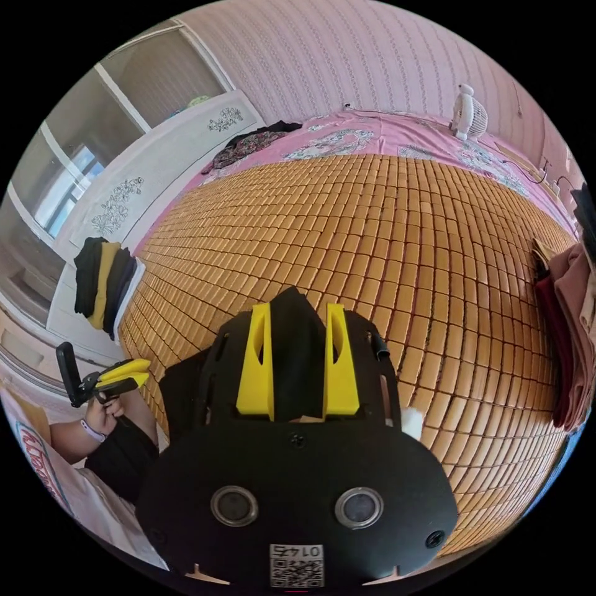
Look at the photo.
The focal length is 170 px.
closer: the spot at x=395, y=274 or the spot at x=154, y=313 = the spot at x=395, y=274
the spot at x=223, y=370 depth from viewpoint = 70mm
d(the spot at x=352, y=254, the spot at x=395, y=274) = 72mm
the spot at x=393, y=262 z-depth = 228mm
